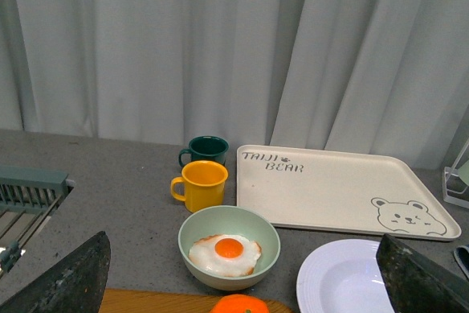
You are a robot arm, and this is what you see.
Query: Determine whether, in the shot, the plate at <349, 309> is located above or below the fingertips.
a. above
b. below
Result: b
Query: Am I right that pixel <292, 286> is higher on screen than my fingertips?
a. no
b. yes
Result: a
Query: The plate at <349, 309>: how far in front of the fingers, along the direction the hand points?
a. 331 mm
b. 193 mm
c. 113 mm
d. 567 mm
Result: b
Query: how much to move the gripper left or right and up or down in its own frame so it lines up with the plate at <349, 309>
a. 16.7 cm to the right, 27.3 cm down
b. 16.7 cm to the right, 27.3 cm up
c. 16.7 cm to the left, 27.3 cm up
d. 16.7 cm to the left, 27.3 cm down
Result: a
